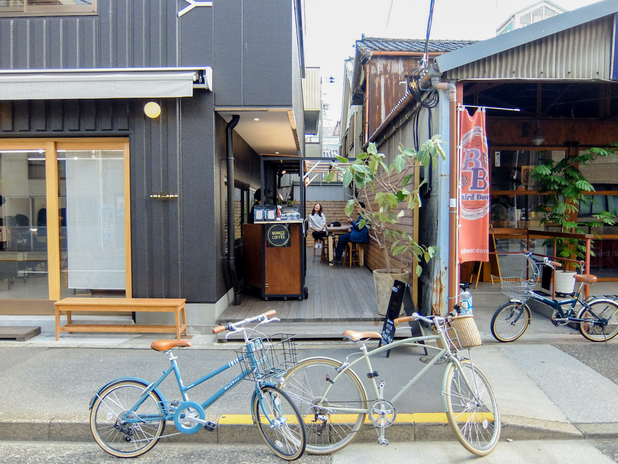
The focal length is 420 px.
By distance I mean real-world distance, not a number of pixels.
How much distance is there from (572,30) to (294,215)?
4551 millimetres

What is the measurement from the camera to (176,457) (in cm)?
330

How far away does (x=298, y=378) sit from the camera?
10.6 ft

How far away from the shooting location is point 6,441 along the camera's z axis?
355cm

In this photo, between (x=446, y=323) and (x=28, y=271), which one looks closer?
(x=446, y=323)

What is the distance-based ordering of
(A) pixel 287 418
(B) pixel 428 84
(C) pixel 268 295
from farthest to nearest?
(C) pixel 268 295 → (B) pixel 428 84 → (A) pixel 287 418

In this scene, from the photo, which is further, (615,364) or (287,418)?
(615,364)

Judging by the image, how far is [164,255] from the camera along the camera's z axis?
19.5ft

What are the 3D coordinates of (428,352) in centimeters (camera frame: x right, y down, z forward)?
(149, 150, 525)

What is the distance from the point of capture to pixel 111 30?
587 centimetres

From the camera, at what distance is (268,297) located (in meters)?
7.05

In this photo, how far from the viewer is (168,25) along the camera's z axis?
5.87m

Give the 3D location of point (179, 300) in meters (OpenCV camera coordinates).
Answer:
(-1.76, 0.93, 5.75)

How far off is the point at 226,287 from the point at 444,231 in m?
3.36

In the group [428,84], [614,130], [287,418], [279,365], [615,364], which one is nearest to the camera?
[287,418]

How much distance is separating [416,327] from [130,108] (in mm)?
4784

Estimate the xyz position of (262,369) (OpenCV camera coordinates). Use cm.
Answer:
(-35, 102, 313)

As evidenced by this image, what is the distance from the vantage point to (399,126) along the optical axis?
7594 mm

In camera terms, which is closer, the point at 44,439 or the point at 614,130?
the point at 44,439

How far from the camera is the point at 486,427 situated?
325 centimetres

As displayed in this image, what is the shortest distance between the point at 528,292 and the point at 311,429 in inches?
147

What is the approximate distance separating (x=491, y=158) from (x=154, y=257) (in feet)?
21.4

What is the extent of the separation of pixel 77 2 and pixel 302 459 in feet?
21.2
